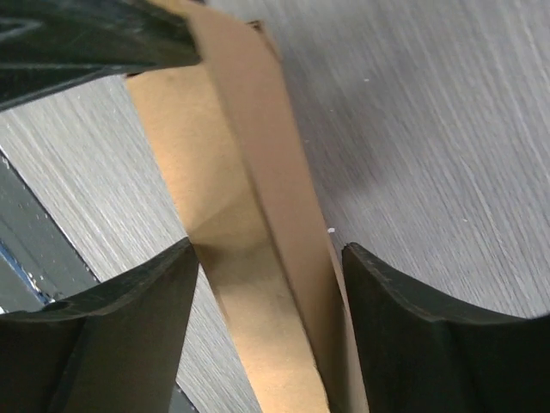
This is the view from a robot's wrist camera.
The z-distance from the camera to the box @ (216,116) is 11.2 centimeters.
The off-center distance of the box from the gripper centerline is 1.7 centimeters to the left.
